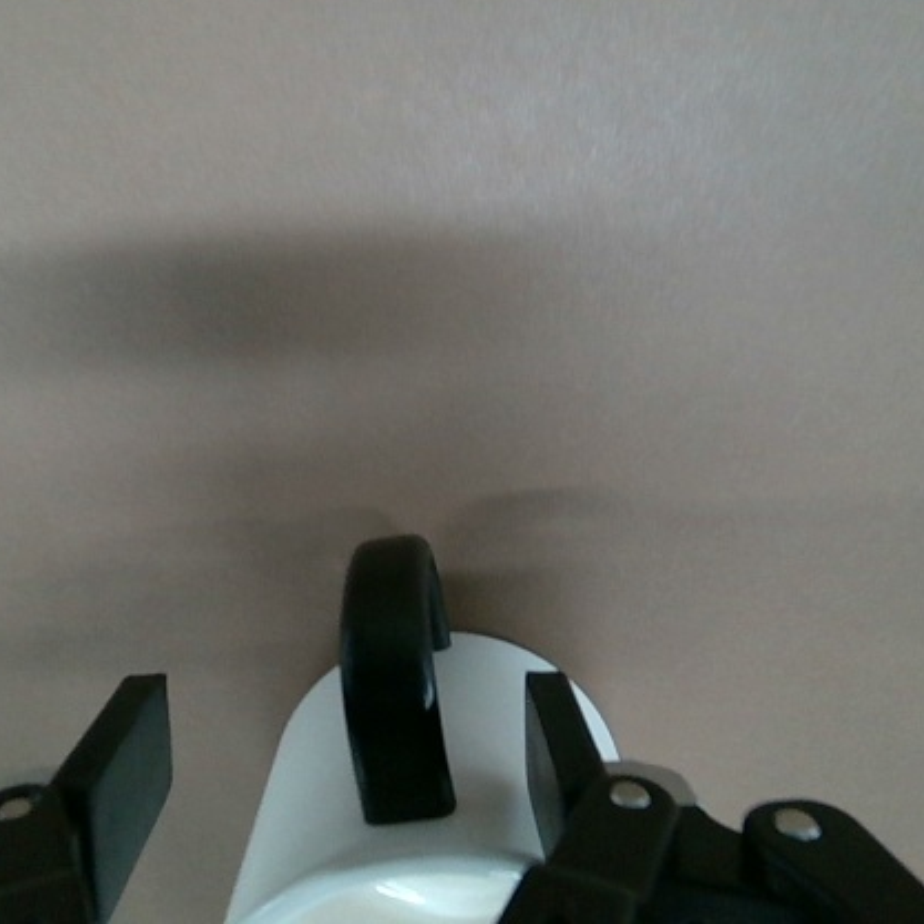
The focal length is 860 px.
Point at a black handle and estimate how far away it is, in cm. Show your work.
Position in the image: (393, 608)
Opposite edges: (390, 539), (401, 820)
Span in pixels = sqrt((401 - 390)**2 + (820 - 539)**2) = 281 px
Actual span ~ 4.9 cm
Distance from the camera = focal length * actual span / span in pixels = 860 * 4.9 / 281 = 15.0 cm
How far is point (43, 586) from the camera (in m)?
0.218
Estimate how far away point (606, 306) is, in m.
0.198
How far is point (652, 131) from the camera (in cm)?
19.0
